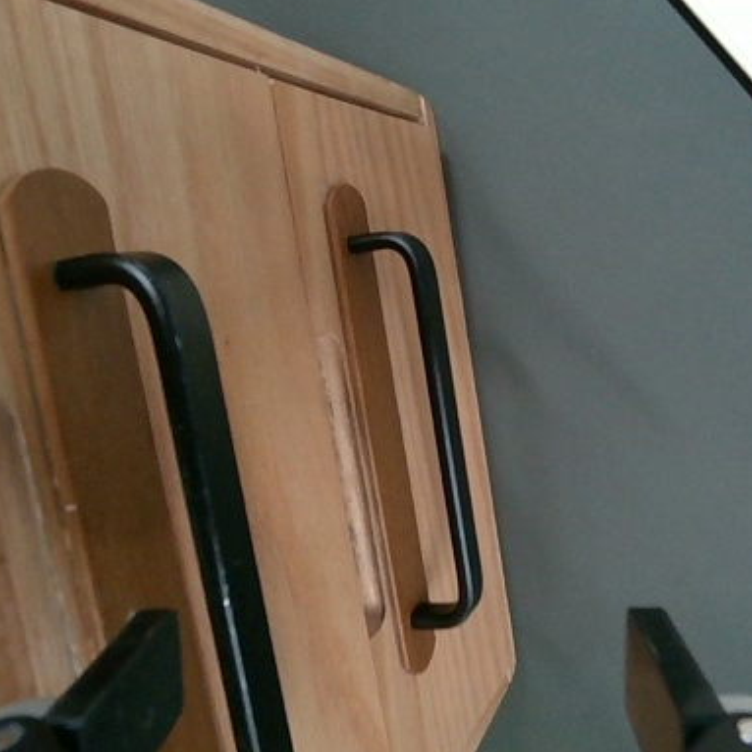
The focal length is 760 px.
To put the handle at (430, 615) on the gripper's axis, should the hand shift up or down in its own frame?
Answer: down
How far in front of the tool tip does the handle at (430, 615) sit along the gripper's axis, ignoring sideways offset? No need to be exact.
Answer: around 16 cm
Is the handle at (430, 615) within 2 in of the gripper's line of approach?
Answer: nope
